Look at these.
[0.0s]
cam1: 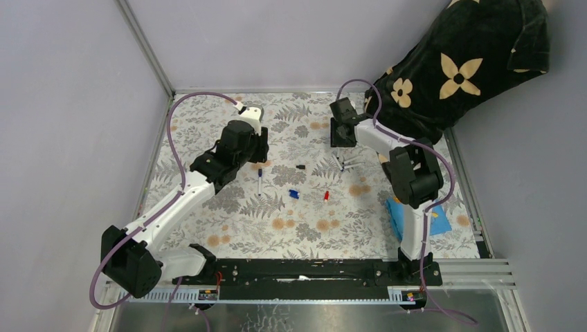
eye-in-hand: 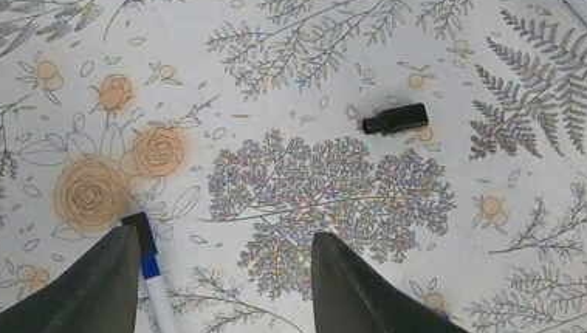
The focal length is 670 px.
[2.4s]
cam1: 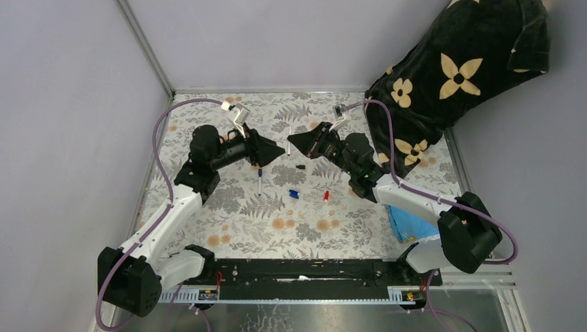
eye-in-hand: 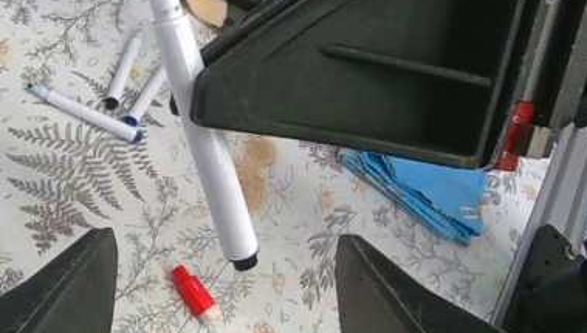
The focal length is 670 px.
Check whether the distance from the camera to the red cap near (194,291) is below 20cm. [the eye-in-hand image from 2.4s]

No

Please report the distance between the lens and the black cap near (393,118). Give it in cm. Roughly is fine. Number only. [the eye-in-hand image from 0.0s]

36

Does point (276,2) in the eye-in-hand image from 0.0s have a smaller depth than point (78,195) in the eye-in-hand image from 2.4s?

Yes

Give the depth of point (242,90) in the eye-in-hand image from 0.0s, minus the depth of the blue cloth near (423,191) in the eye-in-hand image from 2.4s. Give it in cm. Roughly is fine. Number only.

-23

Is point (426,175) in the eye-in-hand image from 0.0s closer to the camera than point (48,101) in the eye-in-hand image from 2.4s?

Yes

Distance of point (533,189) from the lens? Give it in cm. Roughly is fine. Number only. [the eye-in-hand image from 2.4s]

71

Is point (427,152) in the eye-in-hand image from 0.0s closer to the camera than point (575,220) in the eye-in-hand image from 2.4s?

Yes

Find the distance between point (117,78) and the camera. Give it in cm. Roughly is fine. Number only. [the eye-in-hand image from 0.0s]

35

